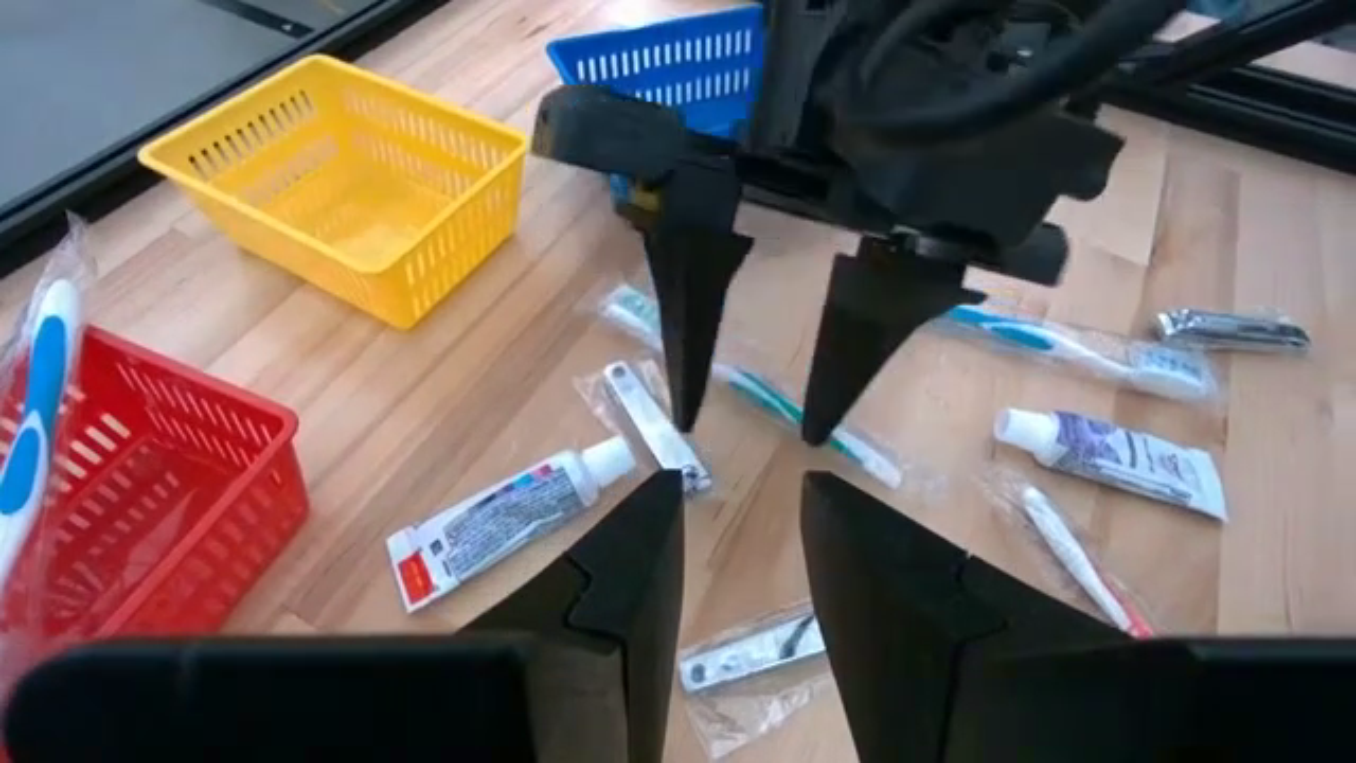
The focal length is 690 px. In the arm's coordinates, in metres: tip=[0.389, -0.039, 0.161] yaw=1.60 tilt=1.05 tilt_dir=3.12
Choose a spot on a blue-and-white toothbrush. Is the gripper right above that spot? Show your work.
Blue-and-white toothbrush: at (26, 469)
Going straight down, the gripper lands at: (671, 748)
Error right in the picture ≈ -0.220 m
Error up in the picture ≈ 0.068 m
Picture right, in the arm's axes = (cos(yaw), sin(yaw)) = (cos(1.60), sin(1.60)) = (-0.029, 1.000)
Picture up, in the arm's axes = (-sin(yaw), cos(yaw)) = (-1.000, -0.029)
Move = error right · picture right + error up · picture up = -0.220 · (-0.029, 1.000) + 0.068 · (-1.000, -0.029) = (-0.062, -0.222) m
New position = tip + move = (0.389, -0.039) + (-0.062, -0.222) = (0.327, -0.261) m
Length of the move = √((-0.062)² + (-0.222)²) = 0.230 m
Lined up (within 0.02 m)? 0.230 ≥ 0.02, so no
